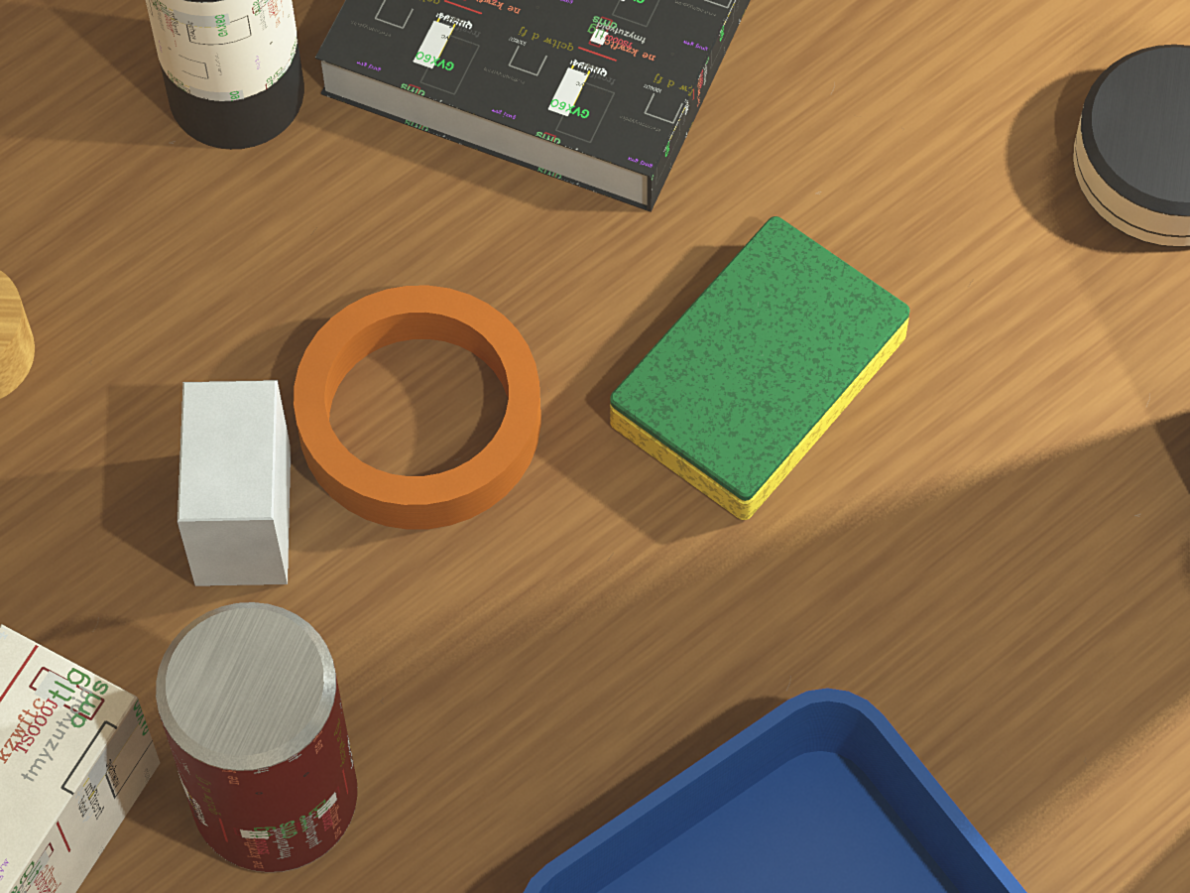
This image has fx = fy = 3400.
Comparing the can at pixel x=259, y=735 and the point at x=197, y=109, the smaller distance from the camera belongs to the can at pixel x=259, y=735.
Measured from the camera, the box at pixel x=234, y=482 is 1.3 meters away.
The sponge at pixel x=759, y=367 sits 1.4 meters from the camera.
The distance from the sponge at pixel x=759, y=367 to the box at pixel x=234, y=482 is 0.2 meters.
